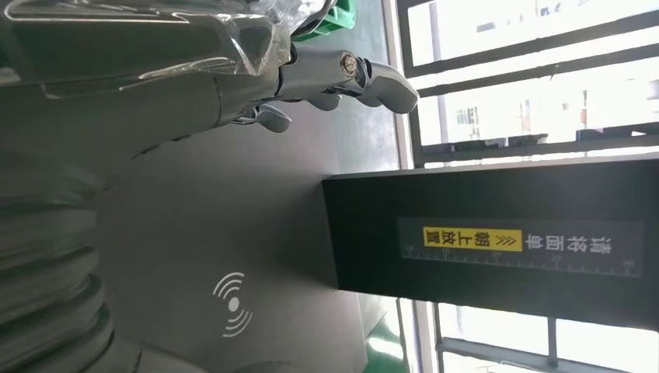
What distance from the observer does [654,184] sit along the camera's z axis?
246 millimetres
